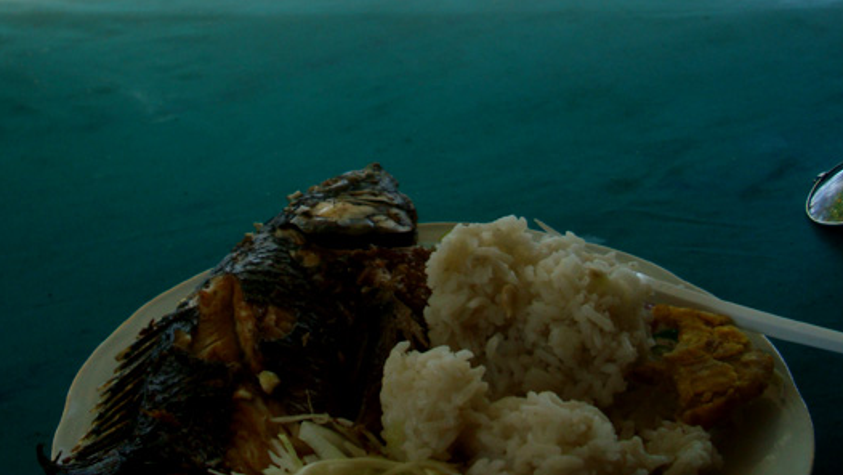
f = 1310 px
Please determine how far apart the fried whole fish at pixel (x=241, y=379) and the plate of food at pixel (x=422, y=453) are. A rough figure will do.
0.07 metres
Point (x=766, y=267) is how far from the camera? A rough figure will do.
0.64 metres
How far from the camera would you say the plate of food at pixel (x=422, y=453) is? A rough figure will do.
0.44 metres
Can you estimate how far point (x=330, y=238) is from point (x=654, y=381)? A rough figure will do.
0.14 metres
What's the z-distance of the fried whole fish from the camera? A rough figure will do.
0.47 metres
depth of point (x=654, y=381)
A rough figure will do.
0.49 metres
Is point (x=614, y=307) in excess of 0.2 metres from the lens?
Yep
